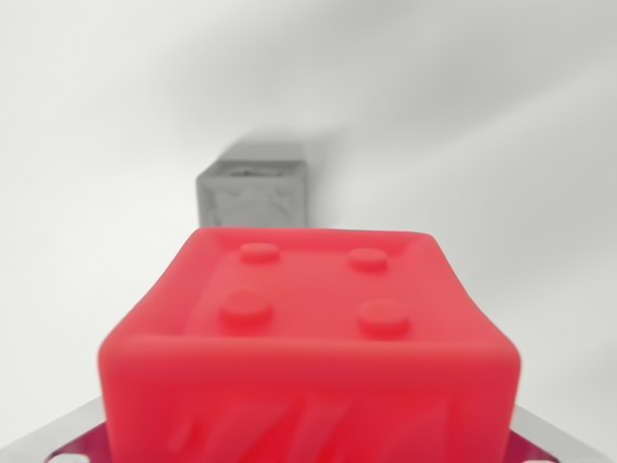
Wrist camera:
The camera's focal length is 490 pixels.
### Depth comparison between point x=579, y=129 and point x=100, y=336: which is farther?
point x=100, y=336

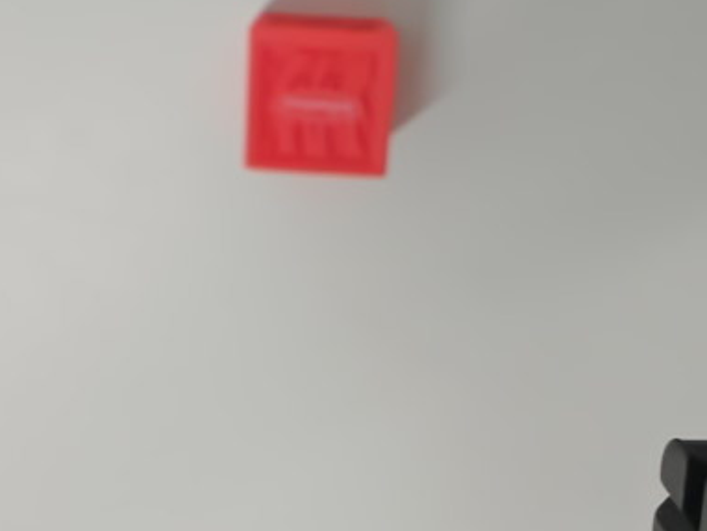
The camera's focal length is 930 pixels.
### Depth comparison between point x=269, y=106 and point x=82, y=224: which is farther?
point x=82, y=224

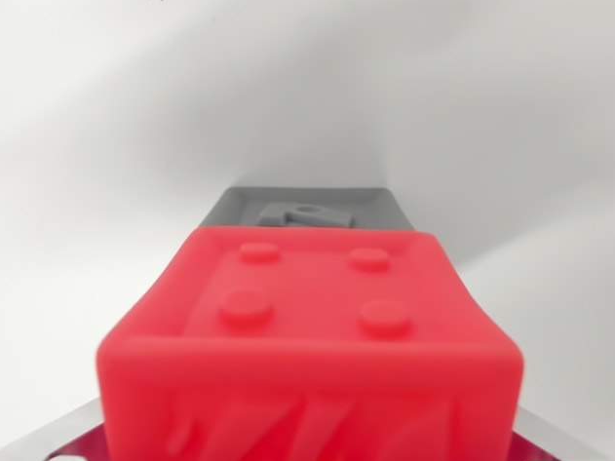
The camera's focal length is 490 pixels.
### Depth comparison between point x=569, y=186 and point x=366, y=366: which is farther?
point x=569, y=186

